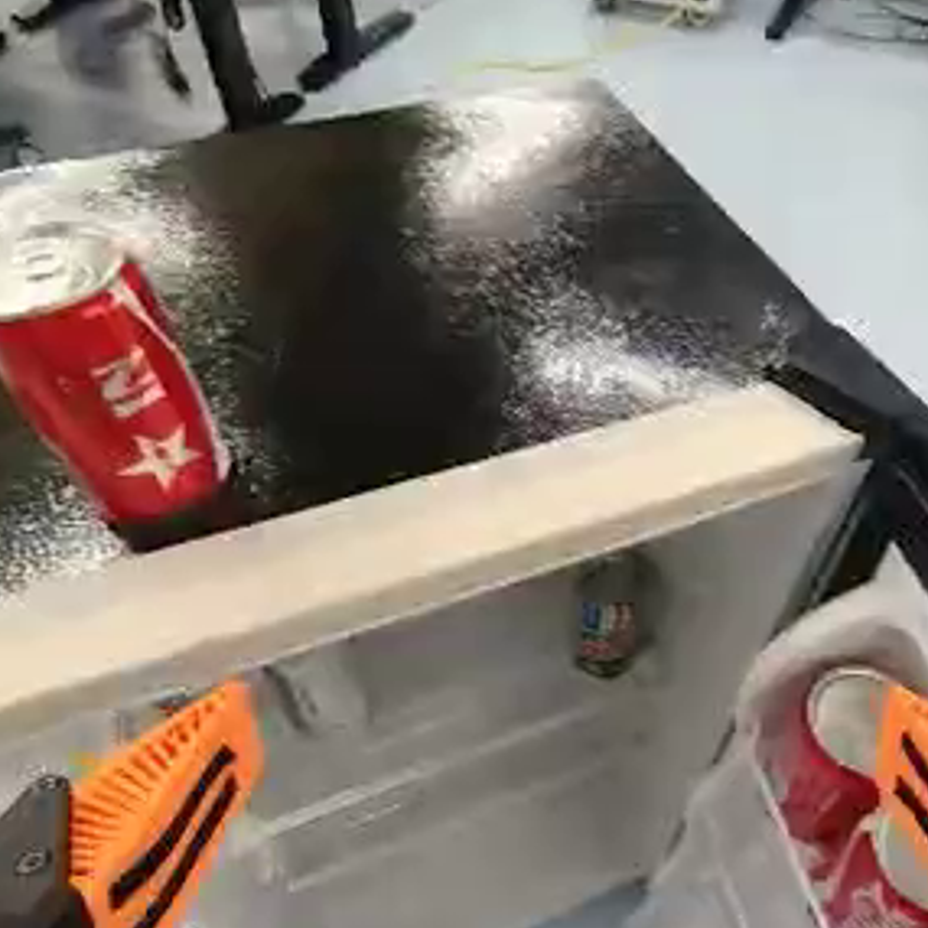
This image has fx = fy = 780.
(1) Looking at the picture, what's the actual width of the red drink can @ (63, 310), in cm?
Solution: about 5.7 cm
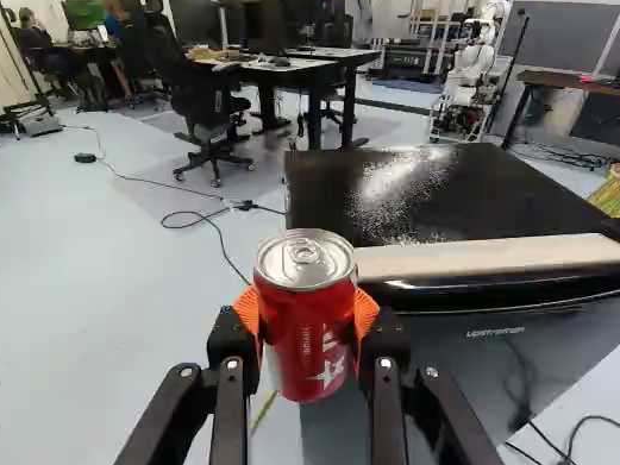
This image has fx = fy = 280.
(2) Looking at the picture, what's the actual width of the red metal can, in cm?
Solution: about 5.4 cm
